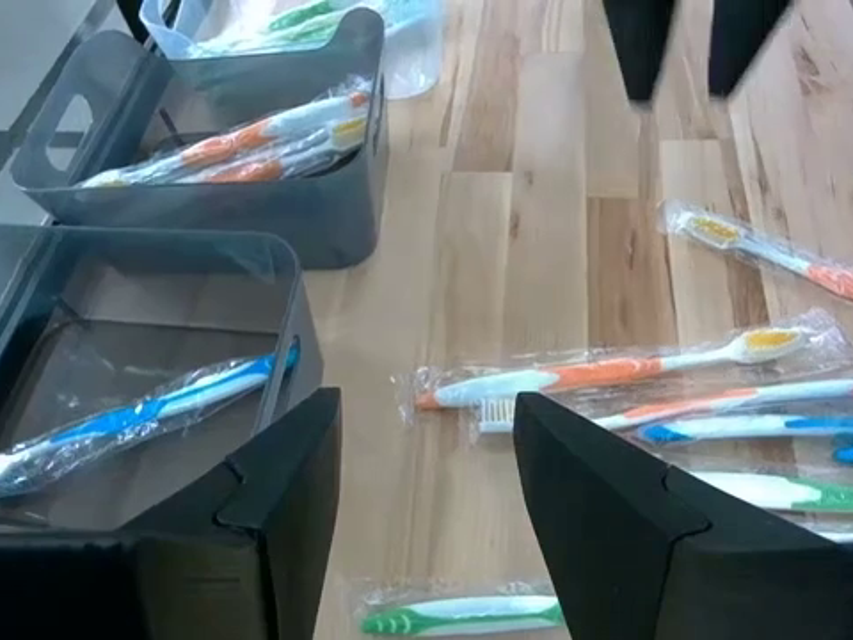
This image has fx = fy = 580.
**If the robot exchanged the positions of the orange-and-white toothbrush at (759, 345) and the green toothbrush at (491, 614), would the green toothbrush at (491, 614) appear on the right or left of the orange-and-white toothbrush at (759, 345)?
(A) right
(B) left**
A

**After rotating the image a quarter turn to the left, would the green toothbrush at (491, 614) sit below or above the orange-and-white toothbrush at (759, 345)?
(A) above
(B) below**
B

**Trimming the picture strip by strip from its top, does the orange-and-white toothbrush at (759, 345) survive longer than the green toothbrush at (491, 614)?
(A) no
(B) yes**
A

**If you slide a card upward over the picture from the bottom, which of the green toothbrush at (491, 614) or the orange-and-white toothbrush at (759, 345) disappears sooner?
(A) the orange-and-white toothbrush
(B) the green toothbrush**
B

